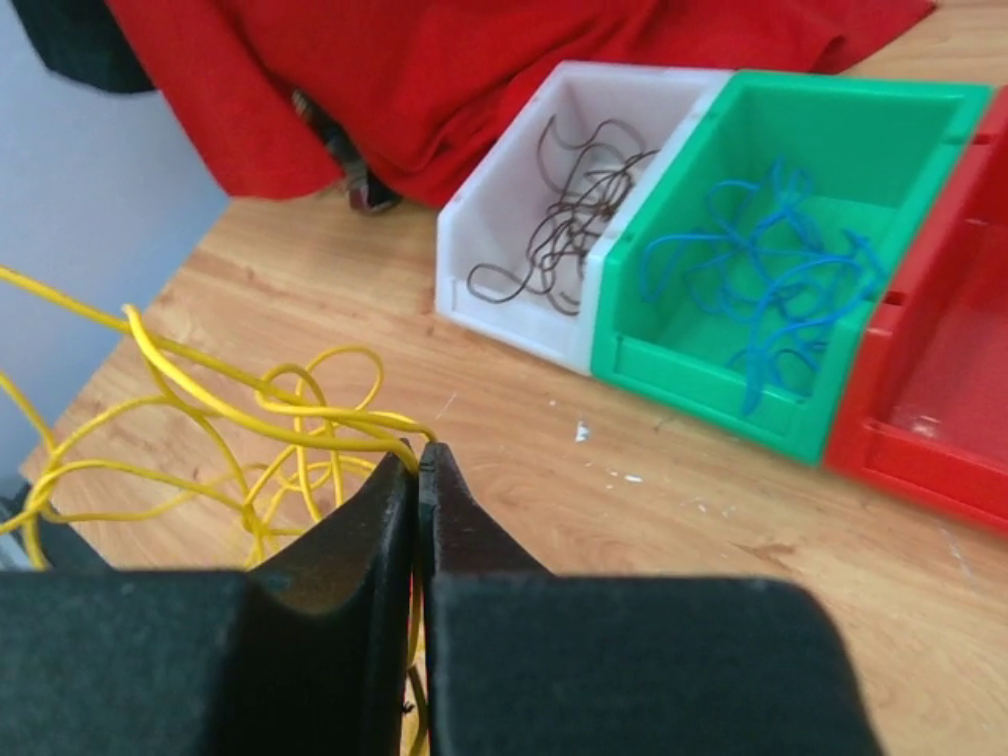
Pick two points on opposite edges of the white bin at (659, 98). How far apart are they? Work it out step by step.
Real span ≈ 18.7 cm
Edges: (493, 338), (622, 64)
Apparent span = sqrt((622 - 493)^2 + (338 - 64)^2) = 303 px
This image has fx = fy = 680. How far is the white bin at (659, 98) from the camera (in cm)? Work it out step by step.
Depth = focal length * real span / apparent span = 680 * 18.7 / 303 = 42.0 cm
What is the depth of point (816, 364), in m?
0.338
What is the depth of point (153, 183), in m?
0.678
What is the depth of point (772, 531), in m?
0.314
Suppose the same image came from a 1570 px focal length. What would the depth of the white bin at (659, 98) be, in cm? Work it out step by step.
Depth = focal length * real span / apparent span = 1570 * 18.7 / 303 = 96.9 cm
